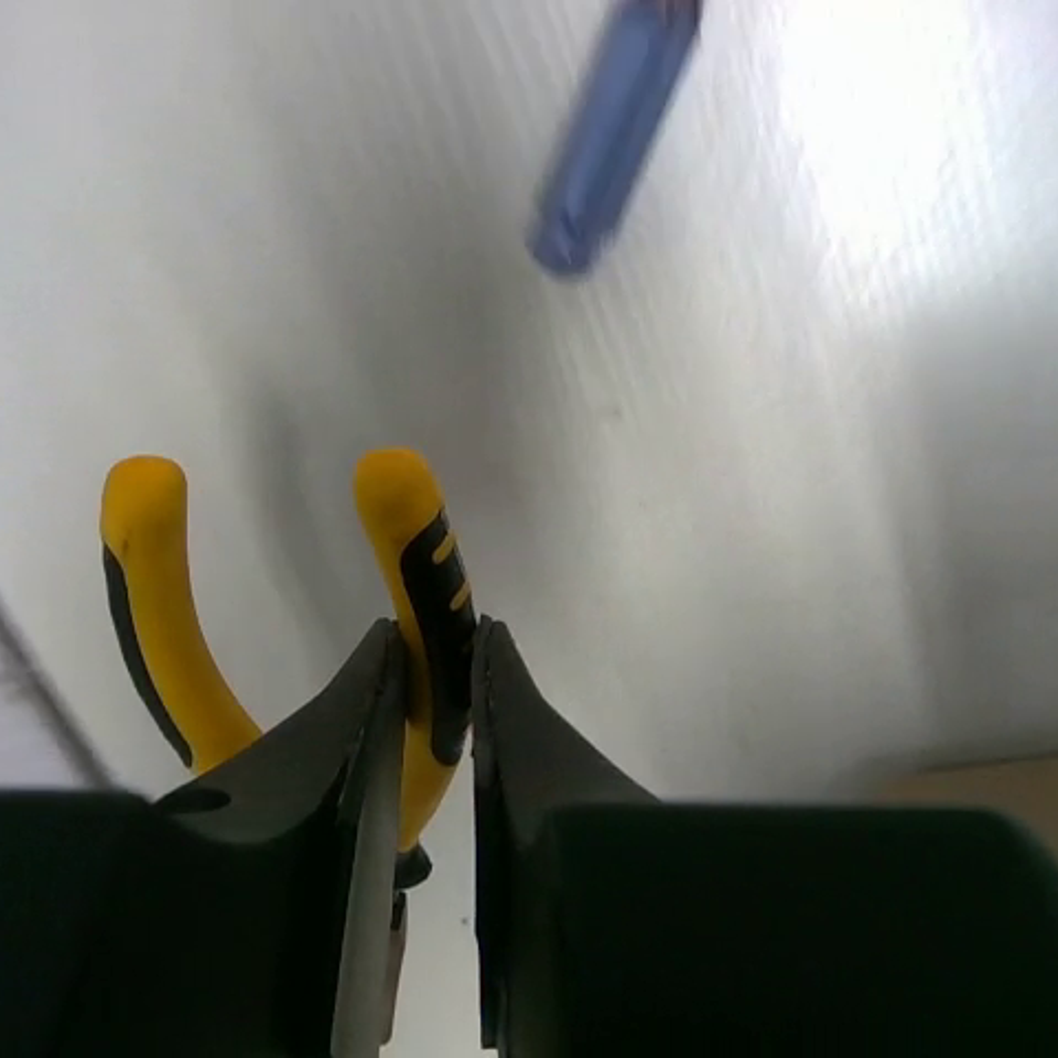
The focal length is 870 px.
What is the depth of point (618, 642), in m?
0.243
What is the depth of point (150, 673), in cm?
13.6
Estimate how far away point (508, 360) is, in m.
0.214
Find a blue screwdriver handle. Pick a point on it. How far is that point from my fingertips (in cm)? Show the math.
Where the fingertips would meet: at (444, 638), depth: about 14.9 cm
Blue screwdriver handle: at (600, 144), depth: about 18.1 cm
Forward = object depth - fingertip depth = 18.1 - 14.9 = 3.2 cm
Right of the fingertips: about 3.1 cm
Down from the fingertips: about -10.0 cm
Straight-line distance = sqrt(forward^2 + right^2 + down^2) = sqrt(3.2^2 + 3.1^2 + (-10.0)^2) = 10.9 cm
